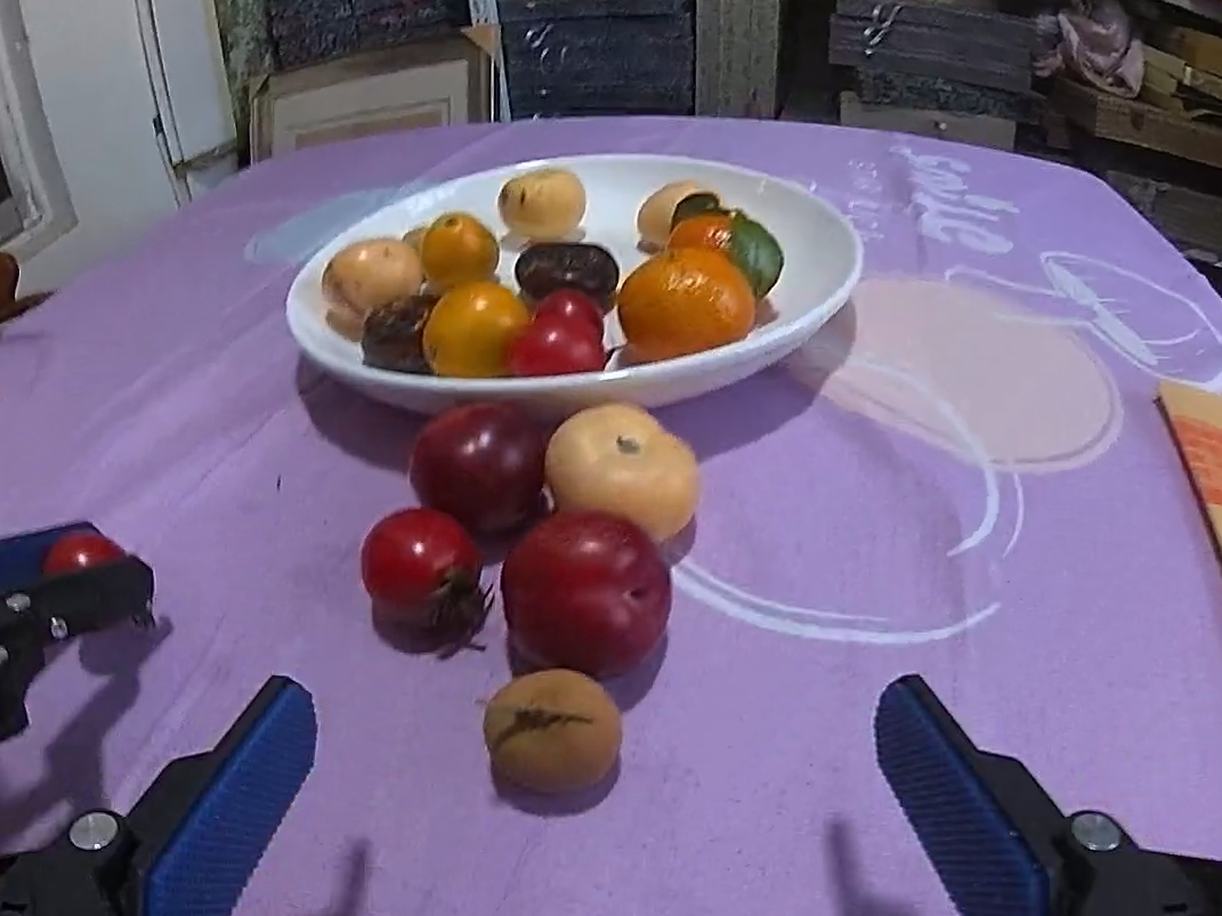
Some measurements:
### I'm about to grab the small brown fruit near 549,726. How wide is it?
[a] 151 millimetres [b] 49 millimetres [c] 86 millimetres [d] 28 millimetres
[d]

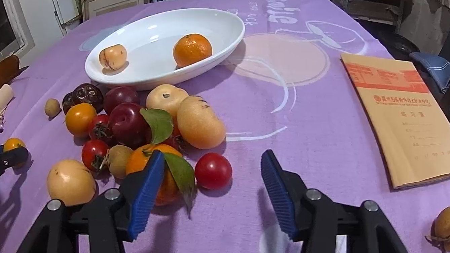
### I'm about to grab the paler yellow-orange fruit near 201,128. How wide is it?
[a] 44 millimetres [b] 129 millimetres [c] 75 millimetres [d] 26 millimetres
[a]

